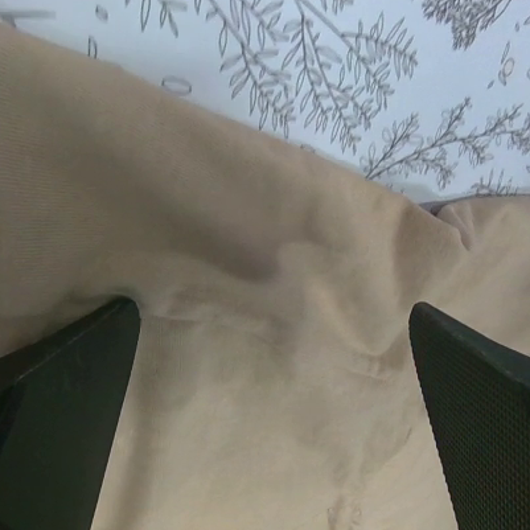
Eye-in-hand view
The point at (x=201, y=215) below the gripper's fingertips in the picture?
no

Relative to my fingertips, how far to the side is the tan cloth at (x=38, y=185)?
52 millimeters left

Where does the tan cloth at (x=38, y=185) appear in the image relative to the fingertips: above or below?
above

